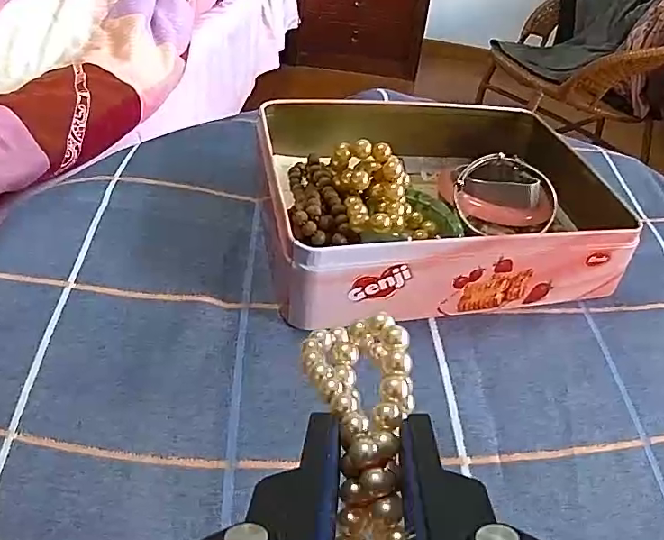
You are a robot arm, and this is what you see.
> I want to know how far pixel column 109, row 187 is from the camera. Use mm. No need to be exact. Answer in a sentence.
The camera is 308 mm from pixel column 109, row 187.
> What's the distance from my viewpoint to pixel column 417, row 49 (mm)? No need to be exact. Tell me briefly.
2051 mm, roughly.
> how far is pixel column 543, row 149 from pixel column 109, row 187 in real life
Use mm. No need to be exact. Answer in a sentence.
They're about 286 mm apart.
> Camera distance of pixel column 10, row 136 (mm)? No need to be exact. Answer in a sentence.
It's about 493 mm away.
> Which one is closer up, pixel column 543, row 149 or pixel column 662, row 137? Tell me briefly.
Looks like pixel column 543, row 149.
